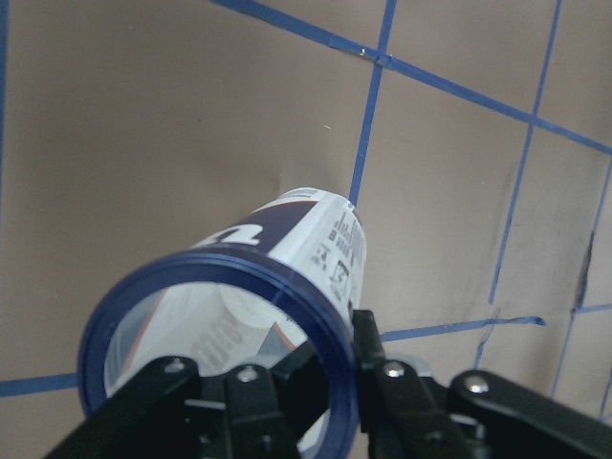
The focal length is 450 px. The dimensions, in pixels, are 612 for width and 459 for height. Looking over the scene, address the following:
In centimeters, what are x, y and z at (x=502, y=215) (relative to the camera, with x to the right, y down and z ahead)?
(21.0, -1.3, 49.9)

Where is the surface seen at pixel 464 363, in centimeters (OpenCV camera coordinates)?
(17.5, 15.9, 52.2)

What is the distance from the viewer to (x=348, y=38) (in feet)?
1.07

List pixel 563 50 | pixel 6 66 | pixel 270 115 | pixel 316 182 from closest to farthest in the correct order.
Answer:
pixel 6 66 < pixel 270 115 < pixel 316 182 < pixel 563 50

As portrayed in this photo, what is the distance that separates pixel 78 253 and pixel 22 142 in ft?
0.22

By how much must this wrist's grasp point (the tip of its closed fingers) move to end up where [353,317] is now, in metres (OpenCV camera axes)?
(0.003, -0.007, 0.000)

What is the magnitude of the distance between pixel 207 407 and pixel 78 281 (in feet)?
0.63

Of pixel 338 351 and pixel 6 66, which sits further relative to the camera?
pixel 6 66

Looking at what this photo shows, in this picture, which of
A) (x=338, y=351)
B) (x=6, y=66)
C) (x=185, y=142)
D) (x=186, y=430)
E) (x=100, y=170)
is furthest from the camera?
(x=185, y=142)

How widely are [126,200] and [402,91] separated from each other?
232 mm

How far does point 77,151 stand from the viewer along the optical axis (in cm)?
24.1

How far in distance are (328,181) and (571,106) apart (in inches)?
14.49

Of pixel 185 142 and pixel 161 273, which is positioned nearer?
pixel 161 273

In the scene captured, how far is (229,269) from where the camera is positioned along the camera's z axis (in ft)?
0.43

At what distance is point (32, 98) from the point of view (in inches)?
8.79

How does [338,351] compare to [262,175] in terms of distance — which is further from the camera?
[262,175]

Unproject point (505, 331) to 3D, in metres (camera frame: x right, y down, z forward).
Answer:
(0.241, 0.131, 0.563)

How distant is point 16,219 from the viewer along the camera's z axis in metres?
0.23

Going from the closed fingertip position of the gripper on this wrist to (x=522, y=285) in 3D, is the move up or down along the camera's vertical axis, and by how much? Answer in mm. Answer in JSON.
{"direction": "down", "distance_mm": 34}

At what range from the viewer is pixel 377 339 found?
0.459 ft

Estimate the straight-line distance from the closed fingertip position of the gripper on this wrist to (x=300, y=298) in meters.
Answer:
0.04

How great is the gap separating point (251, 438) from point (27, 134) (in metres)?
0.21

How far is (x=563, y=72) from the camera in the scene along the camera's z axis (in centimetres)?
50.6

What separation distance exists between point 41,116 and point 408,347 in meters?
0.37

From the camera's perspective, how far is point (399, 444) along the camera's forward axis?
0.09 meters

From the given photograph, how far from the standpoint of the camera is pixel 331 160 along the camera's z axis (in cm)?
34.2

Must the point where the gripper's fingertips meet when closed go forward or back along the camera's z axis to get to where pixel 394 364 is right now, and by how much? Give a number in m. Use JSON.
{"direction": "back", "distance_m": 0.041}
